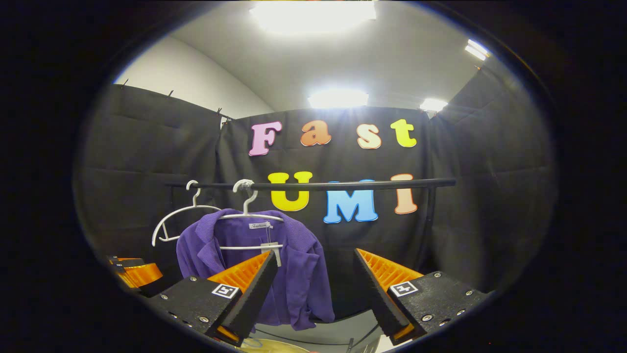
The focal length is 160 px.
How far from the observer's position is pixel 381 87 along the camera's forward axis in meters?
2.383

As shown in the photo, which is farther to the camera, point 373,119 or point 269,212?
point 373,119

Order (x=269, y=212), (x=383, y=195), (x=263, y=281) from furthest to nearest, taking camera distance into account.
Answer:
(x=383, y=195), (x=269, y=212), (x=263, y=281)

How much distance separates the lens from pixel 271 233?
380 millimetres

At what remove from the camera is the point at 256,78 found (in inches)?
85.92

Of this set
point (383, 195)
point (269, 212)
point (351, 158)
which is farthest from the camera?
point (351, 158)

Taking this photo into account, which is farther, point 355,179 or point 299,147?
point 299,147

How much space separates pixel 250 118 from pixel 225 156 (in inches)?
19.56

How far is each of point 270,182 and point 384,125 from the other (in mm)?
1038

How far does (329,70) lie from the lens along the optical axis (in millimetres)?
2071

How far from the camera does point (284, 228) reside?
38.3 cm

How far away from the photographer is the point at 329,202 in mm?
1046

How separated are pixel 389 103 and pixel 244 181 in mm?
3800

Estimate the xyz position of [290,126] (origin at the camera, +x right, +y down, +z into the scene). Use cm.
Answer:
(-20.7, -53.1, 126.0)

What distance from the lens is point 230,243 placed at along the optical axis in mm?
327

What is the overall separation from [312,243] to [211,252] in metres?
0.252

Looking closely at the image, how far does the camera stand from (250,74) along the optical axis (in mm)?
2005

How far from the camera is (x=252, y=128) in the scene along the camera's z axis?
129.7 cm

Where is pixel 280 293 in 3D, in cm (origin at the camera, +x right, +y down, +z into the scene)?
(-10.4, 39.9, 36.3)

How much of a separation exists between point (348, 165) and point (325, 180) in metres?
0.206

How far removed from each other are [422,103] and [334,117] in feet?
9.845

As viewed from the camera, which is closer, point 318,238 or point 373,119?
point 318,238

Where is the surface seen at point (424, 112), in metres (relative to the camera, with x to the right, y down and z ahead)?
(0.995, -0.702, 1.039)
